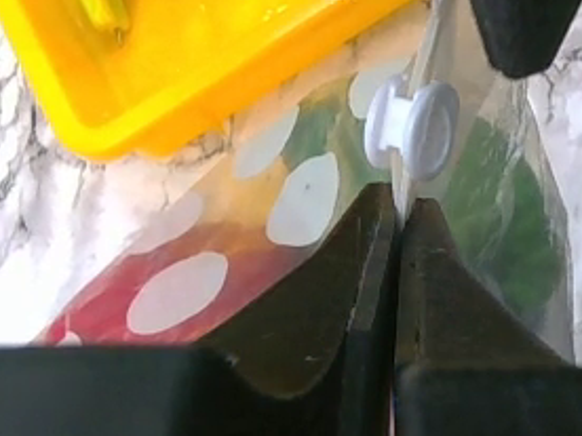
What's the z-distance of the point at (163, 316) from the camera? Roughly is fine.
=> The depth is 22 cm.
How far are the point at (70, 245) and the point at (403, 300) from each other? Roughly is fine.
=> roughly 32 cm
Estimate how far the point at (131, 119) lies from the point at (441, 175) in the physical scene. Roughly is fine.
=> About 22 cm.
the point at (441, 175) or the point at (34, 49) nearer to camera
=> Should be the point at (441, 175).
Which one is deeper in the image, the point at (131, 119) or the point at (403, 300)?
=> the point at (131, 119)
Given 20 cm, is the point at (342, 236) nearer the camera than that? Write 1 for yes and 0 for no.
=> 1
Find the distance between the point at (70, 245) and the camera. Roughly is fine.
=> It's roughly 40 cm from the lens.
